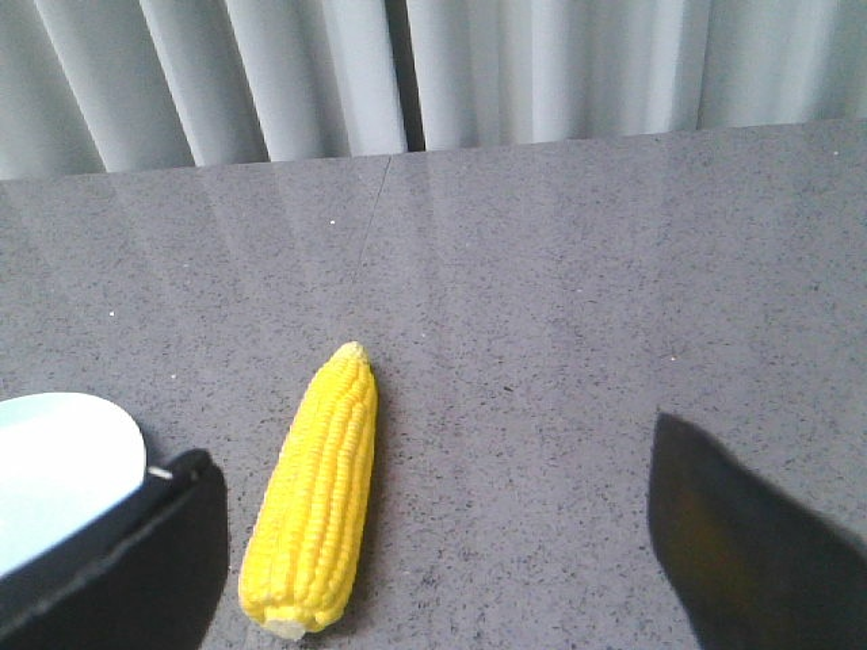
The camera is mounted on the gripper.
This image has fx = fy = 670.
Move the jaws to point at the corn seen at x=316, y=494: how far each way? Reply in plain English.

Shift 5.8 centimeters left and 12.2 centimeters down.

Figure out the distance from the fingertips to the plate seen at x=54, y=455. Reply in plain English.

My estimate: 38.1 centimeters.

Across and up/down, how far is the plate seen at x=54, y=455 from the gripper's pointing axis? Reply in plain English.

Move 23.4 centimeters left and 15.8 centimeters down.

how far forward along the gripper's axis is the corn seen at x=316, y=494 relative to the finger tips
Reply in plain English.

16.7 centimeters ahead.

